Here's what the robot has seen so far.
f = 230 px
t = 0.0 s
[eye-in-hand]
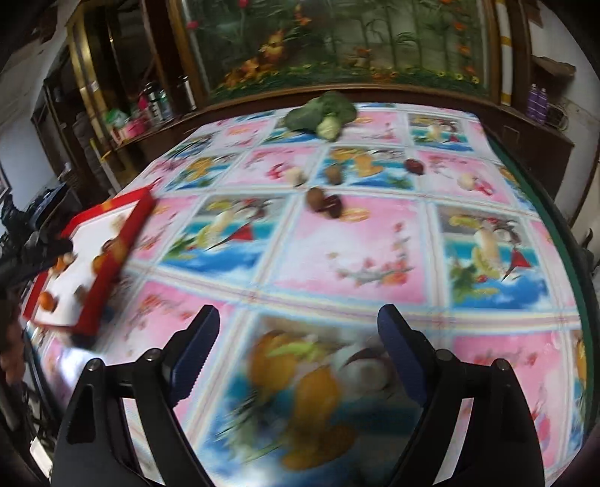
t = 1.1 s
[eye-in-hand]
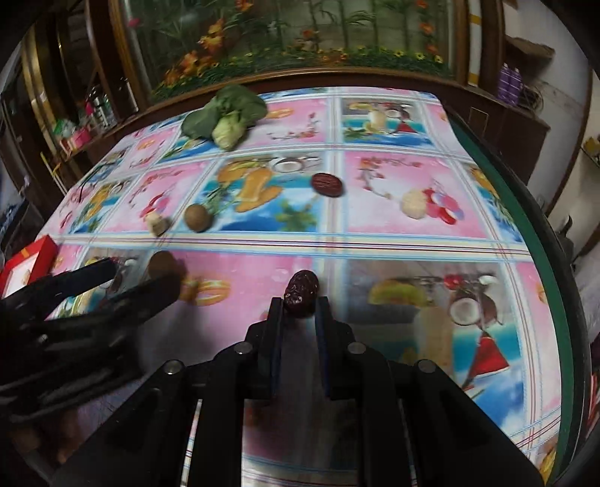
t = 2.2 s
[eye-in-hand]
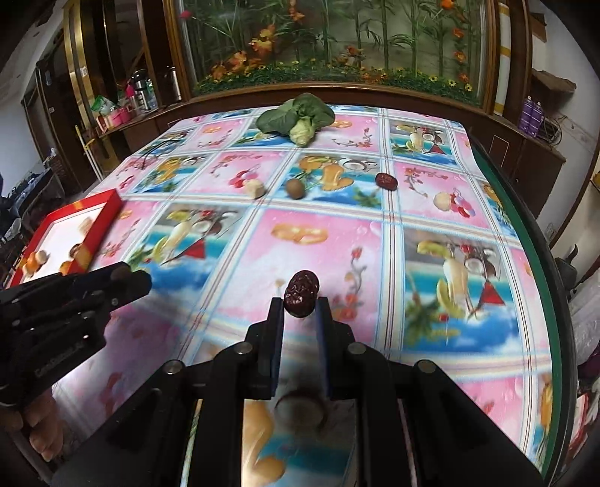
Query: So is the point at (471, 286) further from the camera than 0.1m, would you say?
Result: yes
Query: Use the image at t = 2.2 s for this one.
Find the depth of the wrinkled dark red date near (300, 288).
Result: 0.121m
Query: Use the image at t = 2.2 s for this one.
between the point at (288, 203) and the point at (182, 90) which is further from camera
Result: the point at (182, 90)
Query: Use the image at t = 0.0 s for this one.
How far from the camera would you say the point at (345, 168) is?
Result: 0.291m
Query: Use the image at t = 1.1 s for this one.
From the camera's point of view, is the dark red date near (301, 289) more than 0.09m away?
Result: yes
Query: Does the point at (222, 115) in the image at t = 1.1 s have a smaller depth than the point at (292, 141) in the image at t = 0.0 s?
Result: yes
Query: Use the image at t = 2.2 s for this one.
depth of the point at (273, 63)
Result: 0.965m
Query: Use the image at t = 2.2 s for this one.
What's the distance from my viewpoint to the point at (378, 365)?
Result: 0.062m
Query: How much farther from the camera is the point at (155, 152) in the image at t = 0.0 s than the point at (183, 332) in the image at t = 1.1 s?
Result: 1.238m
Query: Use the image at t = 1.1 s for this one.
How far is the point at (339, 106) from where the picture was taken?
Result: 0.299m
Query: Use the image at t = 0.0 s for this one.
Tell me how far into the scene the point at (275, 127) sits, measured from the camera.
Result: 0.461m
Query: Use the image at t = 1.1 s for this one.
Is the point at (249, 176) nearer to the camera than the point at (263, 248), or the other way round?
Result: the point at (263, 248)
